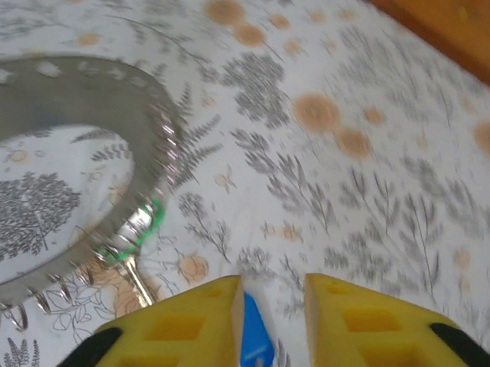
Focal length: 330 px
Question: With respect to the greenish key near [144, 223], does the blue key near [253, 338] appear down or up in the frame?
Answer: down

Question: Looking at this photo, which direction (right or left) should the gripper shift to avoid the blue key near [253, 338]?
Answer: right

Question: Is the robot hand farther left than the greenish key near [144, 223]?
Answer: no

